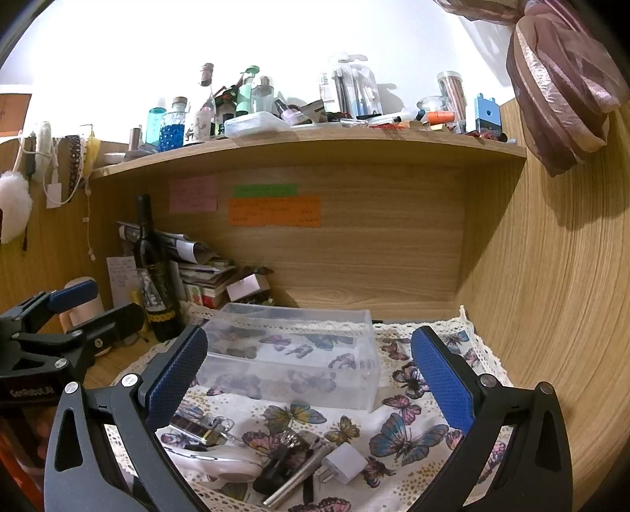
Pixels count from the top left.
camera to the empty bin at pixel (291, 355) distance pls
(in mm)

Maybe 402 mm.

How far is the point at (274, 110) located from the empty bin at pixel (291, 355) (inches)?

Looks like 17.2 in.

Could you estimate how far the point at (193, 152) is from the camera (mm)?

That's 287 mm.

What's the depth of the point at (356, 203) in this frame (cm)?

It's 48.3 cm away.

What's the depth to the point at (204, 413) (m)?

About 0.256 m from the camera.

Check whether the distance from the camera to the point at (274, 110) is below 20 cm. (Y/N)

N

